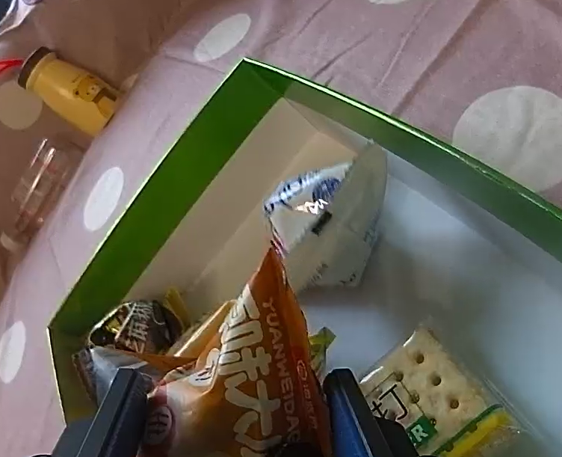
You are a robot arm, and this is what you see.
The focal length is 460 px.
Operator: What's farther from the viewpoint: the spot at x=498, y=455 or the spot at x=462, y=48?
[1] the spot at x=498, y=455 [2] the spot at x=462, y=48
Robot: [2]
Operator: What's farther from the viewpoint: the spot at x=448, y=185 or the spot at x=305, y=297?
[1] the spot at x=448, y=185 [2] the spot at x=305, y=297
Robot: [2]
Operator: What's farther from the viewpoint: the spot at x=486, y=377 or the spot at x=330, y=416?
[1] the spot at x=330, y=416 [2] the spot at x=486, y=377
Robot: [2]
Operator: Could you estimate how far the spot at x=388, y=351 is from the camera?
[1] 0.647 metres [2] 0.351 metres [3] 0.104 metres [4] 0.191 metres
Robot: [4]
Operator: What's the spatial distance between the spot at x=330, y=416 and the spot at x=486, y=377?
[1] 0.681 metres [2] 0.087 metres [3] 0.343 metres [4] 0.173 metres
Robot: [2]
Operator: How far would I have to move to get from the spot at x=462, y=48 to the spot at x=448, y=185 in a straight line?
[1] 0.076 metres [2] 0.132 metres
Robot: [2]
